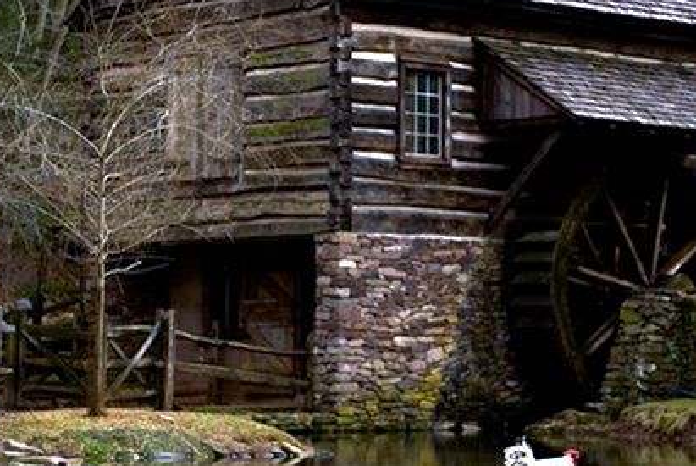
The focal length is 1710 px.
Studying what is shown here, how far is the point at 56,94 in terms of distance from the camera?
2354 cm

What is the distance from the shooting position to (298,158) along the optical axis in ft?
75.2

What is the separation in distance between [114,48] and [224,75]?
401 centimetres

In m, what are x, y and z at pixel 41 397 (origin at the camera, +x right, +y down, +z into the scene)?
(-3.88, 2.08, 21.62)

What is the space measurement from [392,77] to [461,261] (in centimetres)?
277

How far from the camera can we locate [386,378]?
2263cm

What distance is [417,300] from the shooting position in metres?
23.1

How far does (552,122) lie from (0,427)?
964 cm

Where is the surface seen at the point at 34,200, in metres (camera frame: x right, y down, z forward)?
(-4.75, -0.49, 25.81)

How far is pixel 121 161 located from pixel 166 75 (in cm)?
195

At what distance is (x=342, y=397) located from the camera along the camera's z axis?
22.1m

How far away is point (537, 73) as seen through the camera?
77.3 feet

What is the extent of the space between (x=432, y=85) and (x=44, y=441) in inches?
372

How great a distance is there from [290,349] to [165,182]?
3275 millimetres

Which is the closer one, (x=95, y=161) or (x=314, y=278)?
(x=95, y=161)

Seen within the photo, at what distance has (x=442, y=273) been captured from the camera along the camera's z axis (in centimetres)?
2343

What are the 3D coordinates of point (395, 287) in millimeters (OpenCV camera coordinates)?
(634, 724, 22838)

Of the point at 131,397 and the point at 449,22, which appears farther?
the point at 449,22

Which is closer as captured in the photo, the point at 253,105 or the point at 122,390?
the point at 122,390

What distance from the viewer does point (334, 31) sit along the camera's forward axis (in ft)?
74.4

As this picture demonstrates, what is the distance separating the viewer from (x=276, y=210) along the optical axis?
2313 centimetres
